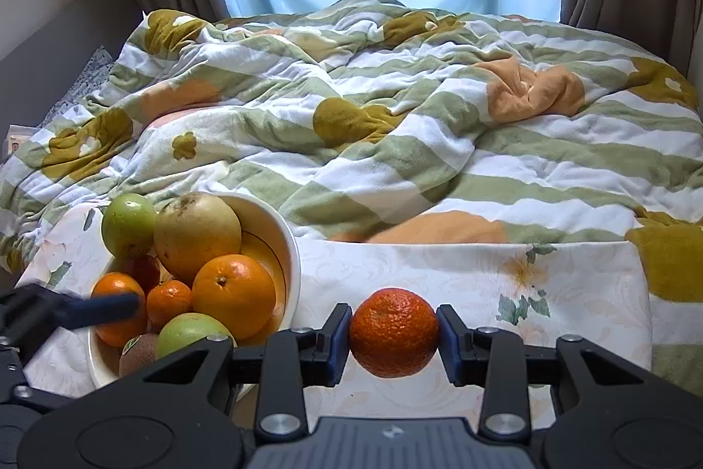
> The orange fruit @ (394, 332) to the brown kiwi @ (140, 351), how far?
18.6 centimetres
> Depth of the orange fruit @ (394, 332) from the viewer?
12.1 centimetres
